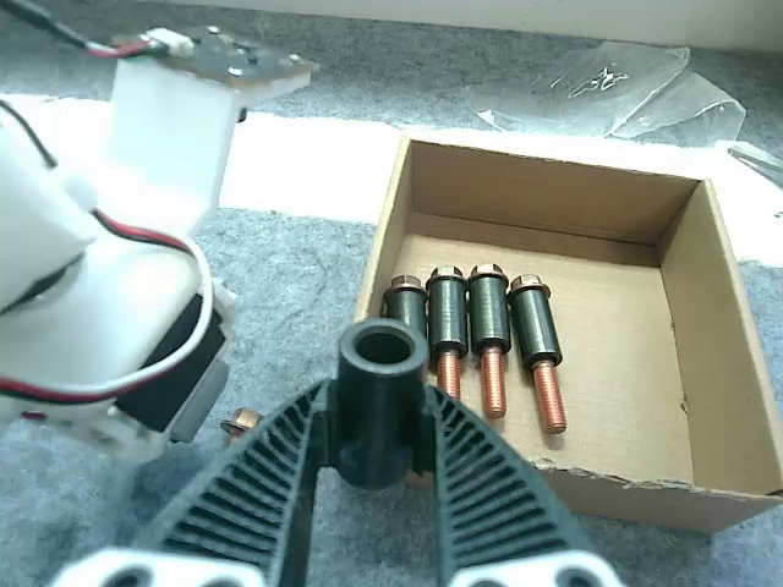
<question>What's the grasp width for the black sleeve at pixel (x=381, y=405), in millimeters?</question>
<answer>I'd estimate 17 millimeters.</answer>
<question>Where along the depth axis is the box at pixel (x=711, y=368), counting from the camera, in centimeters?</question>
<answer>Around 23.1 centimeters.</answer>
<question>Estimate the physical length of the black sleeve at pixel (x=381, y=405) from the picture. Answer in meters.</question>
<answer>Somewhere around 0.038 meters.</answer>
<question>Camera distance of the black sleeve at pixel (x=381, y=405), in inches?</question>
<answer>About 4.2 inches from the camera.</answer>
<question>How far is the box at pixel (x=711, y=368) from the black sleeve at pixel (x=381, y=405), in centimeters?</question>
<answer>Estimated: 18.2 centimeters.</answer>
